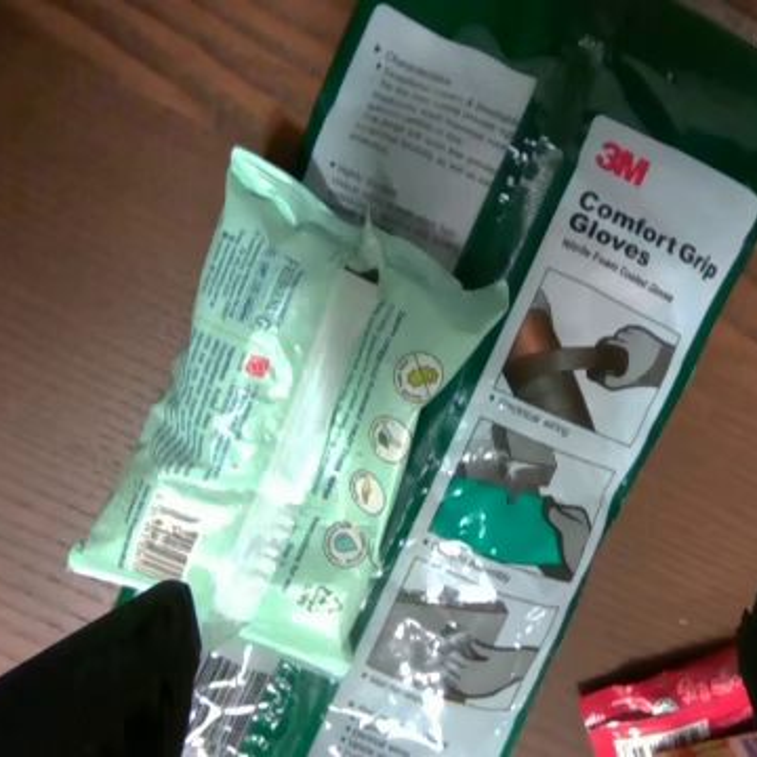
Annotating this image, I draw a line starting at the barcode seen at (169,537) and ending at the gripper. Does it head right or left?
right
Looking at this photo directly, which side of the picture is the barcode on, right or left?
left
